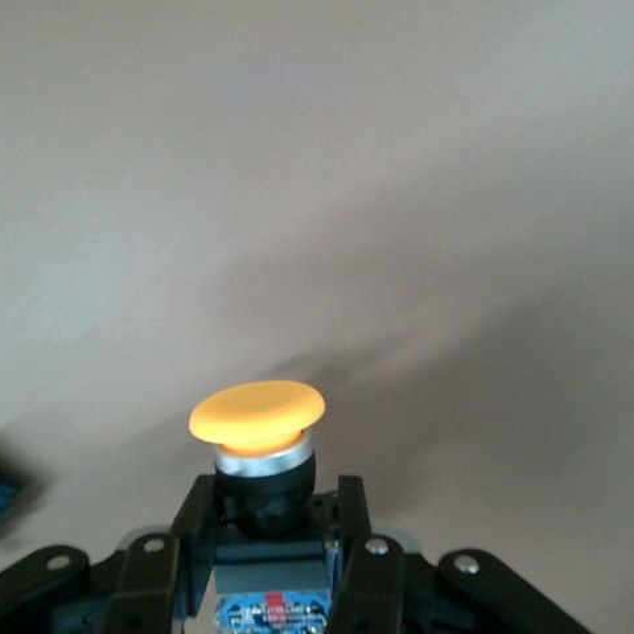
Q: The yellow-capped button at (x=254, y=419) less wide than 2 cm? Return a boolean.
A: False
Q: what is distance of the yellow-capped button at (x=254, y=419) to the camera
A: 13.2 cm.
